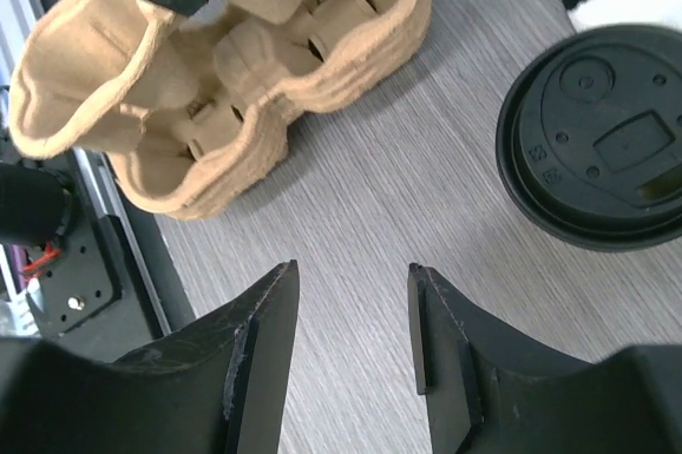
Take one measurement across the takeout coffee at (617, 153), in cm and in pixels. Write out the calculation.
Physical size ≈ 8.2 cm
Edges: (617, 27), (617, 250)
Apparent size = 250 - 27 = 223 px
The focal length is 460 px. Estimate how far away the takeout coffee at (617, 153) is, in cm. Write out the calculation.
Distance = focal length * physical size / apparent size = 460 * 8.2 / 223 = 16.9 cm
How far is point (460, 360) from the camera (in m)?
0.081
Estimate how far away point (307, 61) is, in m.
0.261
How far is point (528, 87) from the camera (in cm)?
18.4
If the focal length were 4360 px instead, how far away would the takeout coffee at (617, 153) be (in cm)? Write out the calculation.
Distance = focal length * physical size / apparent size = 4360 * 8.2 / 223 = 160.3 cm
